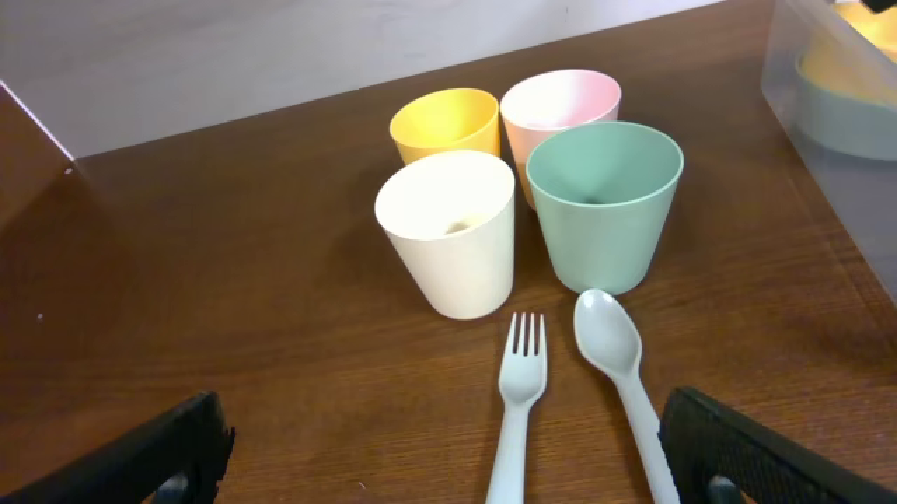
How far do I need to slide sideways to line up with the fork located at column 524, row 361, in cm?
Right by 4.2 cm.
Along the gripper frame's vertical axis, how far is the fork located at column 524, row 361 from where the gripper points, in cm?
Down by 9.4 cm.
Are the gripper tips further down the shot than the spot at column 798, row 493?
No.
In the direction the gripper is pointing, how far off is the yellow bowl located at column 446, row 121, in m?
0.284 m.
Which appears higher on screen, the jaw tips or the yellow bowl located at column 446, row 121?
The yellow bowl located at column 446, row 121.
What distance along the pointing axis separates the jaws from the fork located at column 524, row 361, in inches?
5.2 in.
